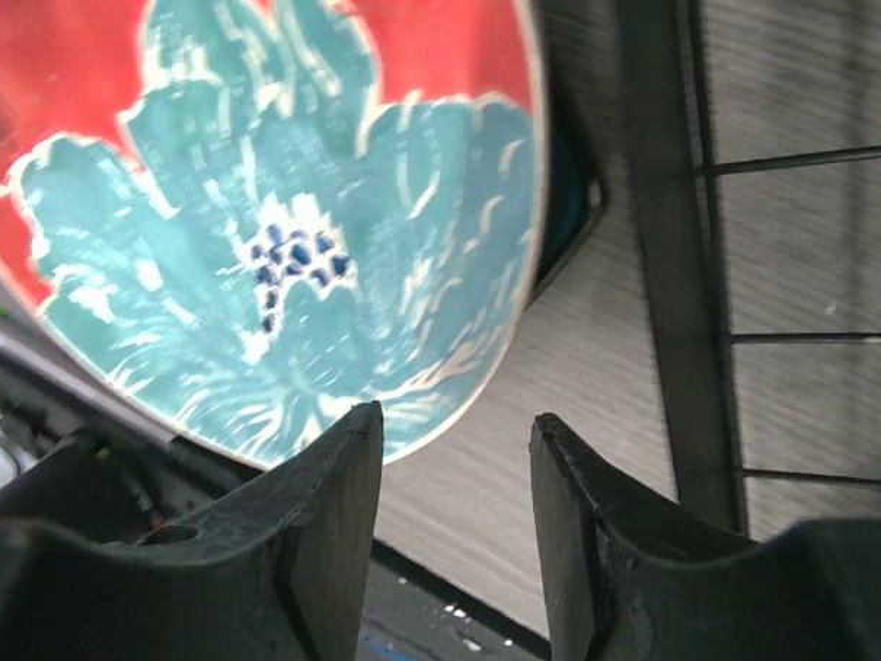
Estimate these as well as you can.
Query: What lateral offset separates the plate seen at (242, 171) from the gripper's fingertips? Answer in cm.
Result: About 5.9 cm to the left, I think.
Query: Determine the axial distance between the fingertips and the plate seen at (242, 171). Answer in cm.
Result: 6.5 cm or so.
